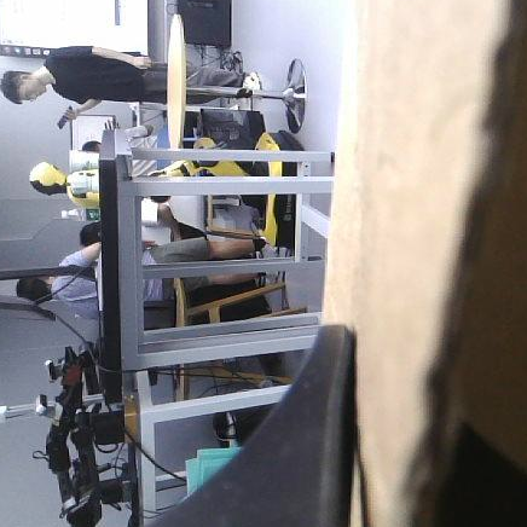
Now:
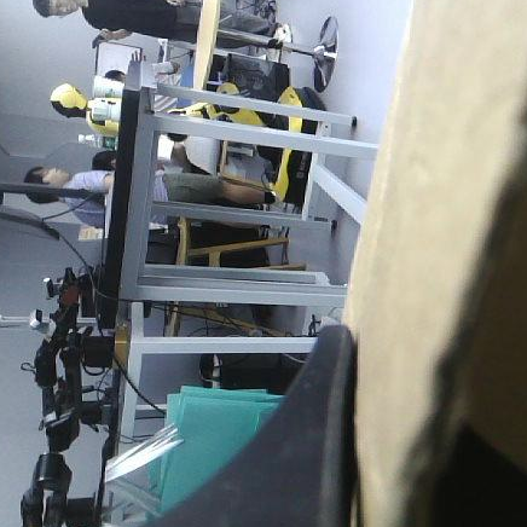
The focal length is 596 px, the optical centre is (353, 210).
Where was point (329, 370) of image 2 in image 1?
on the gripper
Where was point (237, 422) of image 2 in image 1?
hidden
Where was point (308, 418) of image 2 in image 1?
on the gripper
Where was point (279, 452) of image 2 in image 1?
on the gripper
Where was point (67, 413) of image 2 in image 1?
[86, 496]
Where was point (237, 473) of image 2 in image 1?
on the gripper
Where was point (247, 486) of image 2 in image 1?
on the gripper
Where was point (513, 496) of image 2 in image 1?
on the gripper
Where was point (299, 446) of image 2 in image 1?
on the gripper
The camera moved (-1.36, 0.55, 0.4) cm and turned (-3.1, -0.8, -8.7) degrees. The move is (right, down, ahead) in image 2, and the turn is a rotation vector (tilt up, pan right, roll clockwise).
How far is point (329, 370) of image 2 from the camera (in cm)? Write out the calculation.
In image 1: it moves with the camera, so can't triangulate
Depth ≈ 9.6 cm
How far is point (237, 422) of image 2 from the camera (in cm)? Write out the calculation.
In image 1: hidden, so can't triangulate
Depth ≈ 250.7 cm
